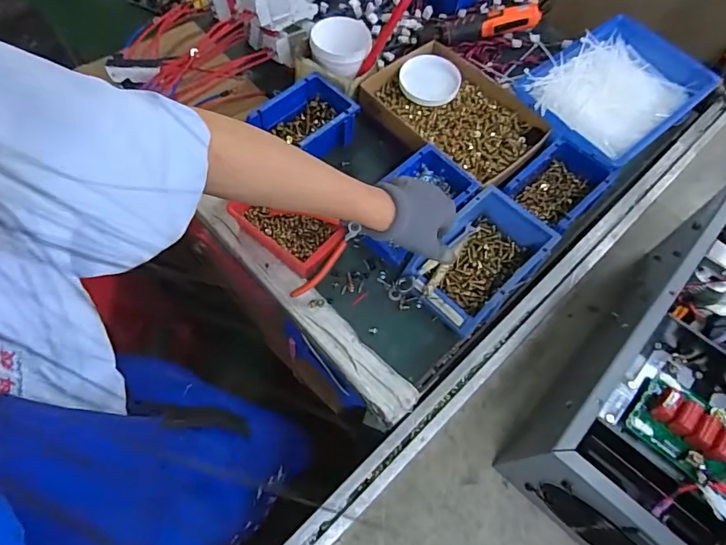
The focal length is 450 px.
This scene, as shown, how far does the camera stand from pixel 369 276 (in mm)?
647

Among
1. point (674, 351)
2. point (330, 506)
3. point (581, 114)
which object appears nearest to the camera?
point (674, 351)

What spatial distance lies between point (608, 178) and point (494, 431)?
39.0 centimetres

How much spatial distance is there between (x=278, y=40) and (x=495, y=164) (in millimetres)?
402

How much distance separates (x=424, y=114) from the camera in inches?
28.52

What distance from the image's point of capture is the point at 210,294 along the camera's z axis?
100.6 centimetres

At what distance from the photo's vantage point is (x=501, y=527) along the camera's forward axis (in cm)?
54.7

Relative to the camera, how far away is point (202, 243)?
3.491ft

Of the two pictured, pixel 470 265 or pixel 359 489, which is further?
pixel 470 265

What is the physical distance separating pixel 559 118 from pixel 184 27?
2.178 feet

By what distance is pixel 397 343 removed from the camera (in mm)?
607

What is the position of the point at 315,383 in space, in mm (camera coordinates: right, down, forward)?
(-99, 235, 957)

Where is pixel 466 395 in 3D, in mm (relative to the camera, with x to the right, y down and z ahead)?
(139, 164, 607)

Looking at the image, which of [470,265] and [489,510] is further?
[470,265]

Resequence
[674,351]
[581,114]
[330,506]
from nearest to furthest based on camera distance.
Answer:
[674,351], [330,506], [581,114]

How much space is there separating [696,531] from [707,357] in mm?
167

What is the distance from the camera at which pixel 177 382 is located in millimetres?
474

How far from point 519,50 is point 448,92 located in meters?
0.248

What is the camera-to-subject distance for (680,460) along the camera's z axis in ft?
1.374

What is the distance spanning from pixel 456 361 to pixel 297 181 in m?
0.341

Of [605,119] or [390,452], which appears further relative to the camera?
[605,119]

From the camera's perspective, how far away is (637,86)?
765 mm

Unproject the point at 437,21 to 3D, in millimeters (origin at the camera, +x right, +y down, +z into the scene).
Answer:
(138, -467, 846)
